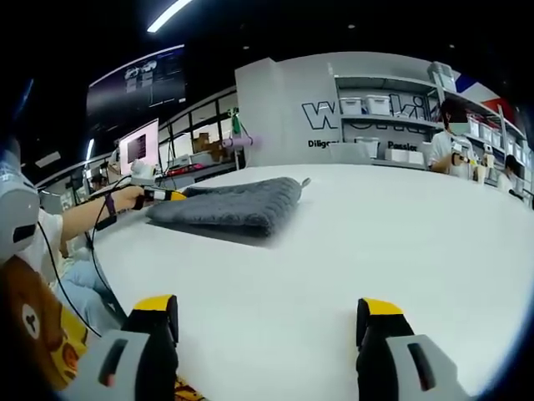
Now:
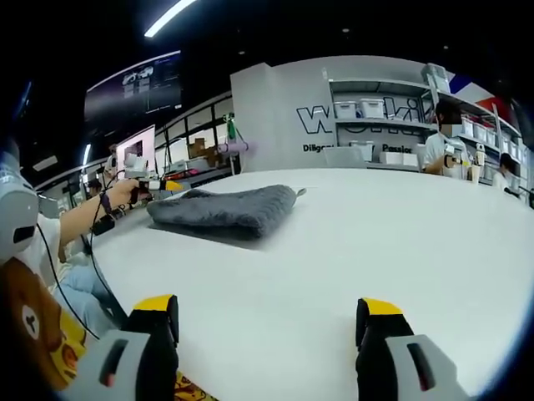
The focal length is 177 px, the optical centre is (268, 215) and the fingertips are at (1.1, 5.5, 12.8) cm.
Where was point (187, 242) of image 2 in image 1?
[190, 240]
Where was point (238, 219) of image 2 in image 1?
[243, 215]
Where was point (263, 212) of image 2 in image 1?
[270, 208]
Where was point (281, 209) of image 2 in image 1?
[288, 205]
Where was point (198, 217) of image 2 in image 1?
[202, 214]
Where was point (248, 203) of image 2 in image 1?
[253, 198]
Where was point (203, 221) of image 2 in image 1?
[206, 217]
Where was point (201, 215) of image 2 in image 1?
[205, 212]
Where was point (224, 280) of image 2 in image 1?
[227, 279]
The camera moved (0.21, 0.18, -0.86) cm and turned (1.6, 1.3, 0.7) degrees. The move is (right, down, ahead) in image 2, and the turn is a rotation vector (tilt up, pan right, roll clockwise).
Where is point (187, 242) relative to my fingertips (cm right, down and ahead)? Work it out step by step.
Match in image 1: (190, 240)
Lens distortion: small
Without the rotation = (190, 240) rotated by (-1.6, -1.3, -0.7) degrees = (185, 246)
Parallax in y = 246 - 242 = 4 px, too small to triangulate
Estimated depth ≈ 29.0 cm
Right of the camera ≈ -14.5 cm
Down from the camera ≈ 4.9 cm
Offset = (right, down, depth) - fingertips = (-14.5, 4.9, 29.0) - (1.1, 5.5, 12.8) = (-15.6, -0.6, 16.2) cm
Would the fingertips close on that exact spot? no
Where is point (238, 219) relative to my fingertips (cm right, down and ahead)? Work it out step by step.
Match in image 1: (243, 215)
Lens distortion: small
Without the rotation = (243, 215) rotated by (-1.6, -1.3, -0.7) degrees = (239, 220)
Parallax in x = 239 - 238 = 1 px, too small to triangulate
Estimated depth ≈ 25.4 cm
Right of the camera = (x - centre x) * depth / focal length = (238 - 268) * 25.4 / 177 = -4.3 cm
Down from the camera = (y - centre y) * depth / focal length = (219 - 215) * 25.4 / 177 = 0.6 cm
Offset = (right, down, depth) - fingertips = (-4.3, 0.6, 25.4) - (1.1, 5.5, 12.8) = (-5.4, -4.9, 12.6) cm
Would the fingertips close on that exact spot? no
